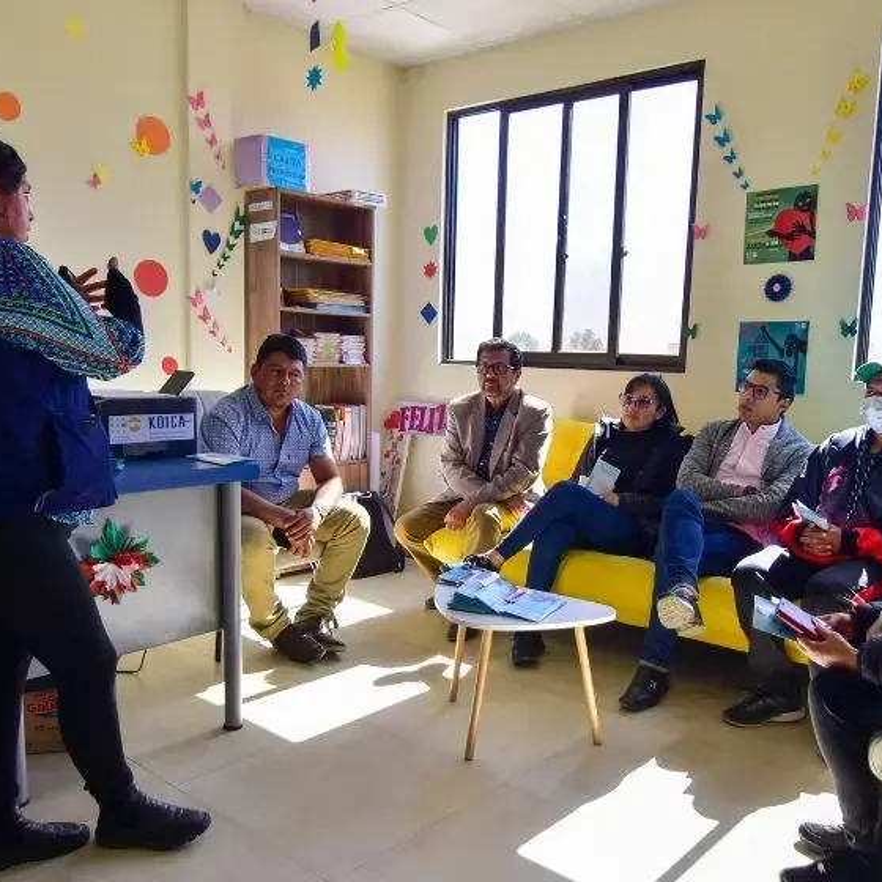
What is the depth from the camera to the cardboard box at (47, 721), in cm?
231.6
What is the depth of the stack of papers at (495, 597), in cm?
241.6
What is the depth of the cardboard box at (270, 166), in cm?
409.0
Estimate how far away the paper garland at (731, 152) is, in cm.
374.0
